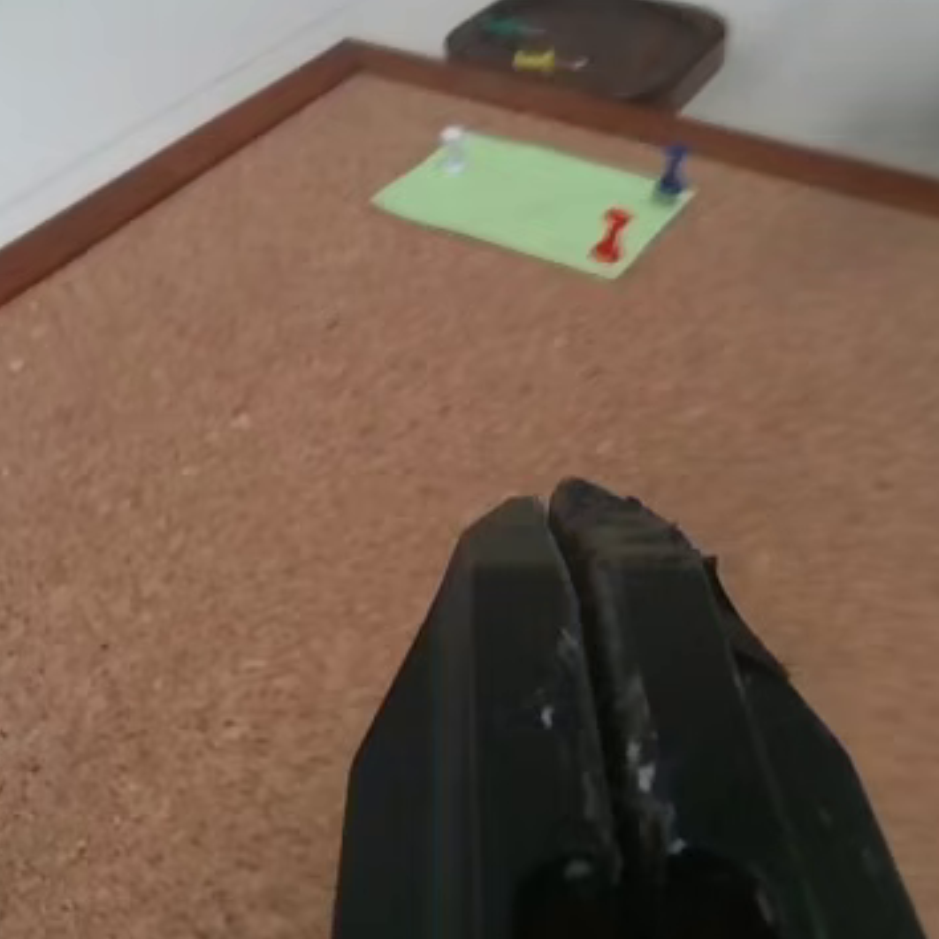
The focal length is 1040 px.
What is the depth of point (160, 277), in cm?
26.2
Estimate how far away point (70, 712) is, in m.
0.170
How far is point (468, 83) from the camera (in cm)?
33.8
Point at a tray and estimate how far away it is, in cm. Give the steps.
Position in the image: (590, 43)
Opposite edges: (471, 16), (721, 66)
Size in pixels = sqrt((721 - 471)**2 + (66 - 16)**2) = 255 px
Actual size ~ 9.2 cm
Depth = focal length * actual size / size in pixels = 1040 * 9.2 / 255 = 37.5 cm
